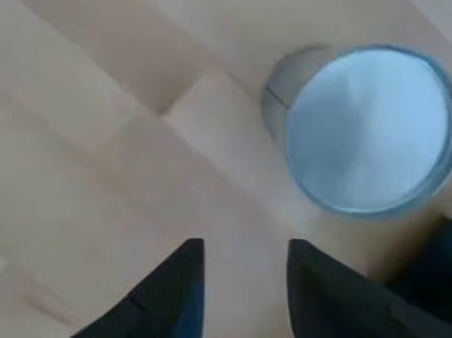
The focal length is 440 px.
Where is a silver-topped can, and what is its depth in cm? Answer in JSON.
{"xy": [369, 129], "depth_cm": 16.1}
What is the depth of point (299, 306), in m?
0.10
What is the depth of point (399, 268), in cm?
27.9
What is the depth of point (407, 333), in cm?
6.0
